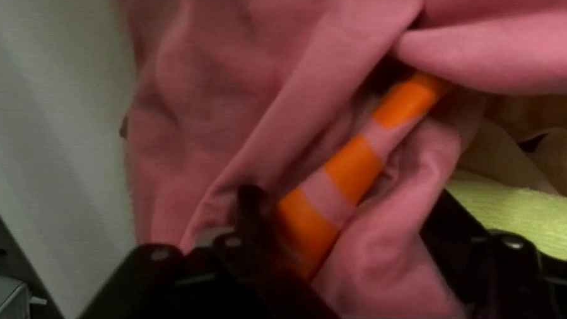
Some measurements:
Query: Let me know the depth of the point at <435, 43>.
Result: around 13.9 cm
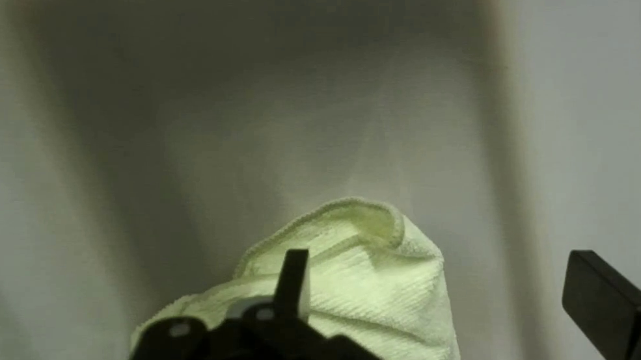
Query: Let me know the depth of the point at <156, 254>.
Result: around 24.3 cm
